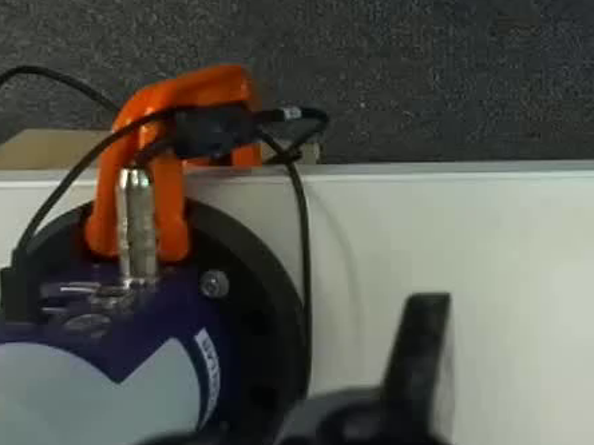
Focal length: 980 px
Looking at the spot at [456, 266] and the spot at [476, 23], the camera sits closer to the spot at [456, 266].
The image puts the spot at [583, 86] at a depth of 1193 millimeters.
Of the spot at [20, 39] and the spot at [94, 413], the one with the larger depth is the spot at [20, 39].
The camera depth at the spot at [23, 424] is 377 millimeters.
Along the camera's viewing axis, the spot at [187, 44] is 1337 millimeters out.
